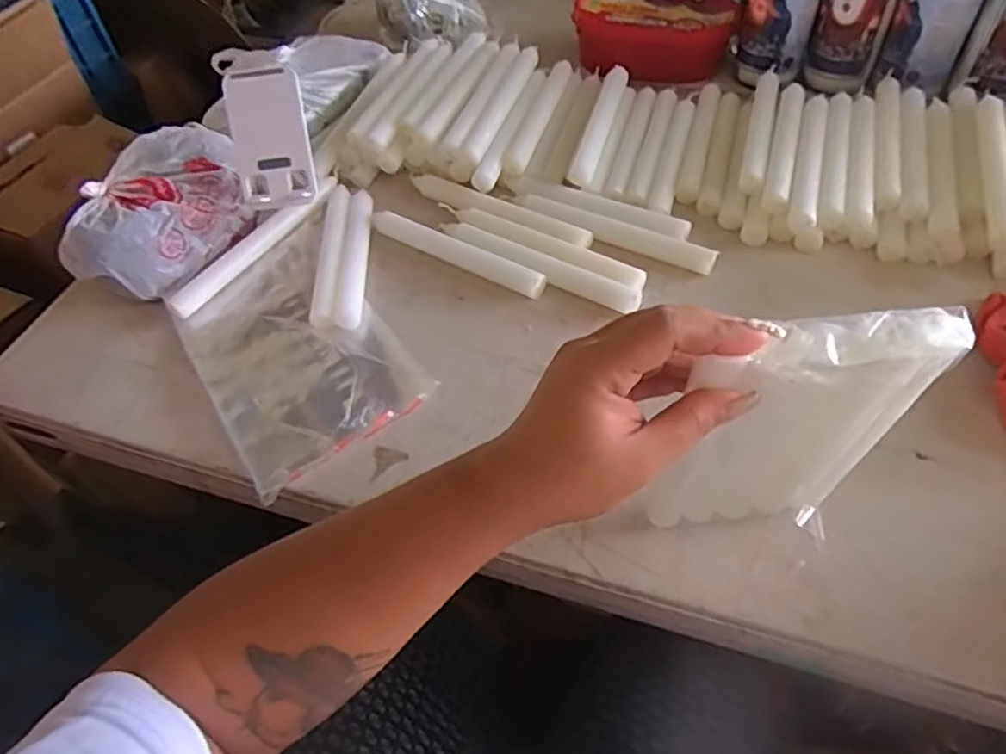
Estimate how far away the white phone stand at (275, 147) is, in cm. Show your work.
Endpoints: (256, 69), (283, 208)
True span ≈ 12.8 cm
Apparent span = √((283 − 256)² + (208 − 69)²) = 142 px
Focal length ≈ 660 px
Depth = focal length × true span ÷ apparent span = 660 × 12.8 ÷ 142 = 59.5 cm
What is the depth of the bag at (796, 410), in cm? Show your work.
Endpoints: (621, 507), (966, 311)
True span ≈ 21.6 cm
Apparent span = √((966 − 621)² + (507 − 311)²) = 397 px
Depth = focal length × true span ÷ apparent span = 660 × 21.6 ÷ 397 = 35.9 cm
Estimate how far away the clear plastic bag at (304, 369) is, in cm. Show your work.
Endpoints: (252, 264), (365, 437)
True span ≈ 17.5 cm
Apparent span = √((365 − 252)² + (437 − 264)²) = 207 px
Depth = focal length × true span ÷ apparent span = 660 × 17.5 ÷ 207 = 55.8 cm
